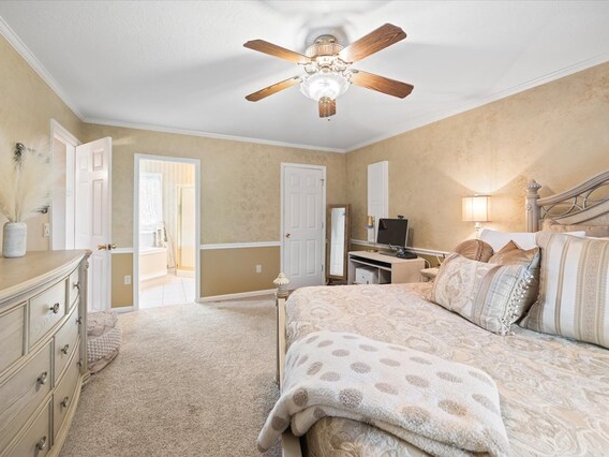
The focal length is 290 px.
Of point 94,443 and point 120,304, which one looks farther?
point 120,304

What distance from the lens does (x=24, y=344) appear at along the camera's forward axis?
1138 millimetres

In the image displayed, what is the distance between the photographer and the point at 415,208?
12.3ft

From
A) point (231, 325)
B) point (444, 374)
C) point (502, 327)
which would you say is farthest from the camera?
point (231, 325)

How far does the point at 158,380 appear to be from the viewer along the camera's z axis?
2205 mm

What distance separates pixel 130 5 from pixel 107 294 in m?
2.71

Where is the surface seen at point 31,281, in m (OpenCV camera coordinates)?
(-1.06, 0.21, 1.12)

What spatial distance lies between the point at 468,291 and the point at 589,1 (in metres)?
1.75

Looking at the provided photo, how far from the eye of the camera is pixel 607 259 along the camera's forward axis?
129 cm

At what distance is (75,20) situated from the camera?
5.85 ft

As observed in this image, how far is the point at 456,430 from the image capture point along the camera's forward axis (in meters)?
0.64

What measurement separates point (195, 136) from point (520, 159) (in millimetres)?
3855

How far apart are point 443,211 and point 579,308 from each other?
2175 mm

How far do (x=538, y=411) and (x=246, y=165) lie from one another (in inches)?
166

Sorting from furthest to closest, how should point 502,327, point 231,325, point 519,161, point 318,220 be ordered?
point 318,220, point 231,325, point 519,161, point 502,327

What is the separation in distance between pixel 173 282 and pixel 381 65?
505 cm

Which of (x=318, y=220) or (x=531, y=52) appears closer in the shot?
(x=531, y=52)

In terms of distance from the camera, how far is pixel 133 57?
2181 mm

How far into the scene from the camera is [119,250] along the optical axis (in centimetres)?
373

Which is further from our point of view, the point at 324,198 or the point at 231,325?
the point at 324,198

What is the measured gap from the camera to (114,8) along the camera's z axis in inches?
66.1

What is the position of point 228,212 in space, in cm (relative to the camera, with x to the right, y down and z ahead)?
(-114, -24, 436)

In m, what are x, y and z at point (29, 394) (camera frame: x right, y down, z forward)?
(-1.13, 0.68, 1.18)
